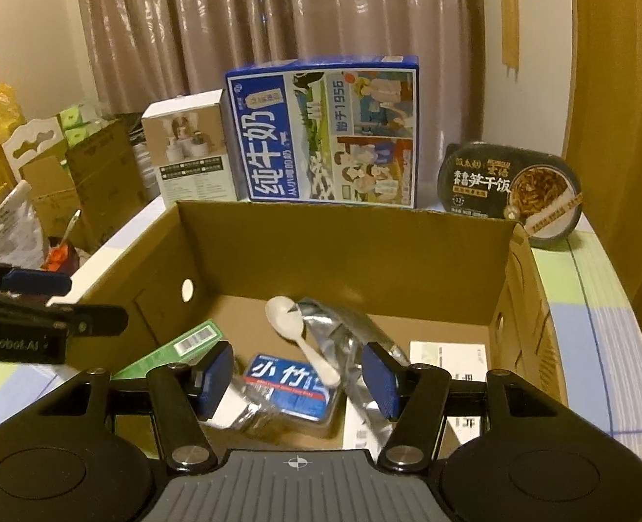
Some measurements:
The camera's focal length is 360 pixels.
**Question:** i need the depth for the spot at (458,353)
I need it in inches.
**Answer:** 11.7

**Question:** How far does the camera sit from the spot at (266,488) (inches)?
**Answer:** 1.9

**Question:** So how far is the spot at (236,399) from the spot at (43,143) (inches)?
**Answer:** 57.2

**Question:** i need the depth for the spot at (43,143)
I need it in inches.
**Answer:** 42.7

**Question:** Which one is farther, camera-wise: the spot at (494,169) or the spot at (272,390)?
**Answer:** spot at (494,169)

**Question:** Would you say the spot at (236,399) is behind the spot at (179,56), depth-wise, from the camera's view? Return a boolean.
**Answer:** false

